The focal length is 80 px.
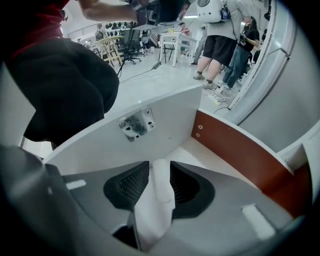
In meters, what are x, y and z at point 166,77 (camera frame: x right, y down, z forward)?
(0.098, -0.751, 1.061)

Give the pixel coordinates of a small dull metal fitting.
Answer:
(136, 124)

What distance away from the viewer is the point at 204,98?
0.801 meters

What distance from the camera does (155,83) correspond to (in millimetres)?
914

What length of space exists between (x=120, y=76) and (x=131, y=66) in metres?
0.705

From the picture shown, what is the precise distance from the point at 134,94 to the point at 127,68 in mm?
1209

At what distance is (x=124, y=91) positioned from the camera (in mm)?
785

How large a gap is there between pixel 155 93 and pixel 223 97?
957 millimetres

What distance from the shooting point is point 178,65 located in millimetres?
1635

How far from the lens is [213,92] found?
916 mm

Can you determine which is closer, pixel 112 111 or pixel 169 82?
pixel 112 111

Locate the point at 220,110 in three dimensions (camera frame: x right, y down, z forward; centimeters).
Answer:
(67.5, -17.6, 71.0)

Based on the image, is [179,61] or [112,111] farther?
[179,61]

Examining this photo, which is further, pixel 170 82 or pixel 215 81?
pixel 215 81

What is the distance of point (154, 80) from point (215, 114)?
0.876m

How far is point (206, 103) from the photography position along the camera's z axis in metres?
0.746

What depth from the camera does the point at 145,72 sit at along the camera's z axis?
118.0cm

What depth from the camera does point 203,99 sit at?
2.578ft
